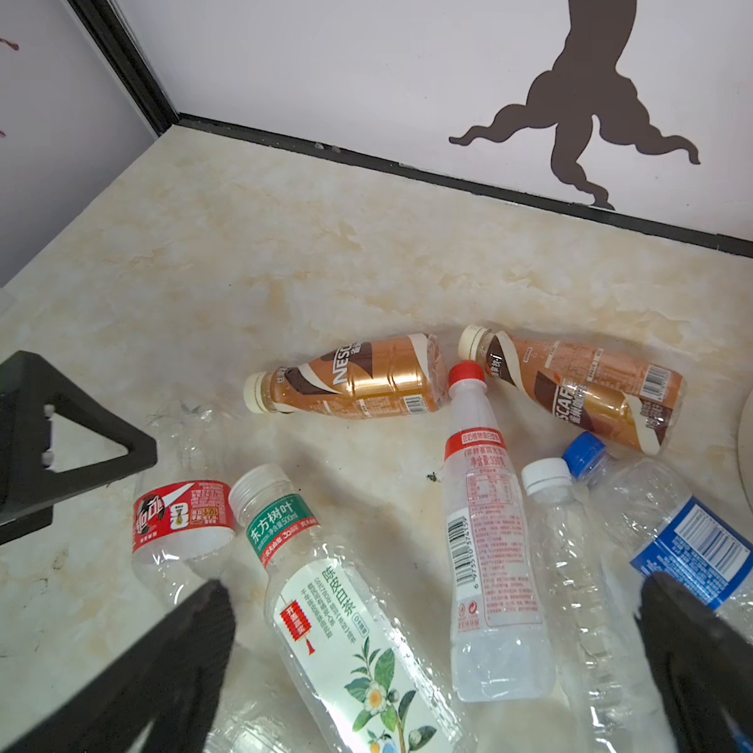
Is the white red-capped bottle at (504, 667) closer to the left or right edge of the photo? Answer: right
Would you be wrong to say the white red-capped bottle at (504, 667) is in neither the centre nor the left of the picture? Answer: no
